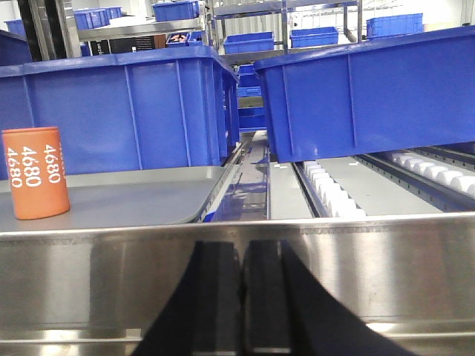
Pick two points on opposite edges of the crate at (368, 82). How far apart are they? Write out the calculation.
Actual size ≈ 16.9 cm
Edge pixels: (363, 43), (379, 150)
Apparent size = sqrt((379 - 363)^2 + (150 - 43)^2) = 108 px
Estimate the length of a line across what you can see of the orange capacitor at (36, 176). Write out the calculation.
Actual size ≈ 8.4 cm
Edge pixels: (29, 128), (43, 217)
Apparent size = sqrt((43 - 29)^2 + (217 - 128)^2) = 90 px
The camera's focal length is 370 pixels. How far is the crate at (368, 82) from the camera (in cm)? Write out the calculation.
Distance = focal length * actual size / apparent size = 370 * 16.9 / 108 = 57.9 cm
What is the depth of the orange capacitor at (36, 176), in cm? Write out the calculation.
Distance = focal length * actual size / apparent size = 370 * 8.4 / 90 = 34.5 cm
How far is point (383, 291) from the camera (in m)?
0.217
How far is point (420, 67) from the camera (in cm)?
55.9
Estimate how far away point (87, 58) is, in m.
0.480
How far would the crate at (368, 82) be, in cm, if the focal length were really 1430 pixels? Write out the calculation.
Distance = focal length * actual size / apparent size = 1430 * 16.9 / 108 = 223.8 cm
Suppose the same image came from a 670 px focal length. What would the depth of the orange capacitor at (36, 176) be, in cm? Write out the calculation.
Distance = focal length * actual size / apparent size = 670 * 8.4 / 90 = 62.5 cm
